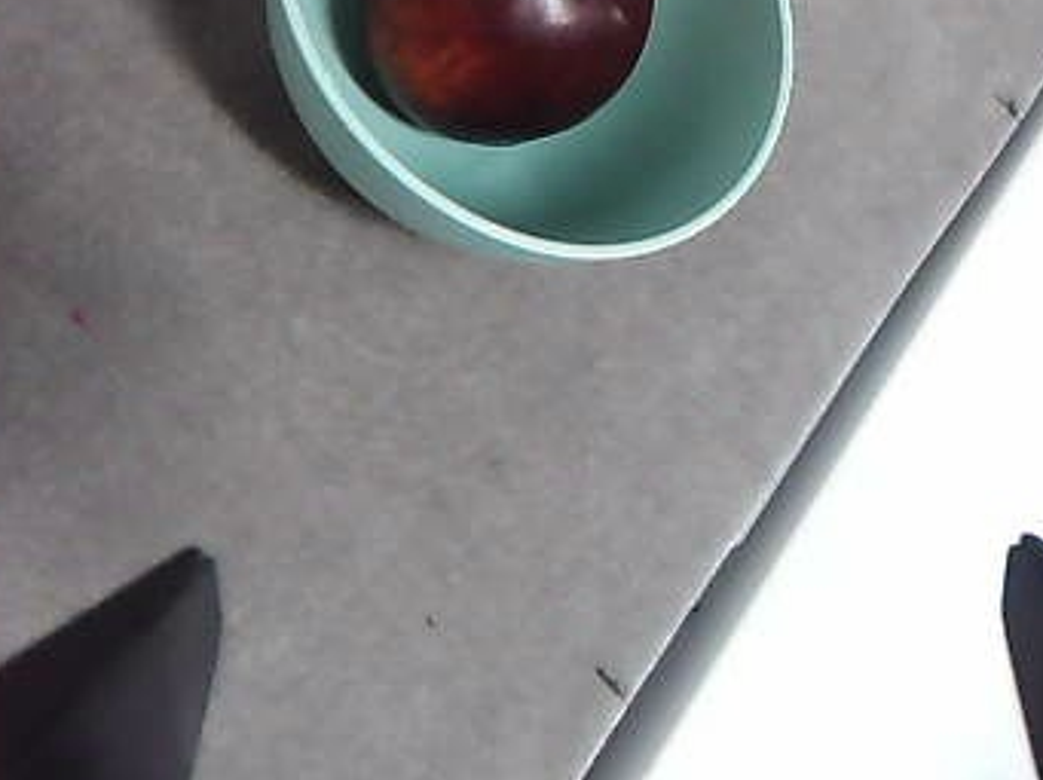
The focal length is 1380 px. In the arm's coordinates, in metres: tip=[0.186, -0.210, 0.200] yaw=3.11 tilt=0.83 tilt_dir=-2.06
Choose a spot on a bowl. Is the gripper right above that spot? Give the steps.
Bowl: at (533, 200)
Going straight down, the gripper lands at: (231, 695)
Error right in the picture ≈ 0.058 m
Error up in the picture ≈ 0.111 m
Picture right, in the arm's axes = (cos(yaw), sin(yaw)) = (cos(3.11), sin(3.11)) = (-1.000, 0.032)
Picture up, in the arm's axes = (-sin(yaw), cos(yaw)) = (-0.032, -1.000)
Move = error right · picture right + error up · picture up = 0.058 · (-1.000, 0.032) + 0.111 · (-0.032, -1.000) = (-0.062, -0.109) m
New position = tip + move = (0.186, -0.210) + (-0.062, -0.109) = (0.124, -0.319) m
Length of the move = √((-0.062)² + (-0.109)²) = 0.125 m
Lined up (within 0.02 m)? 0.125 ≥ 0.02, so no
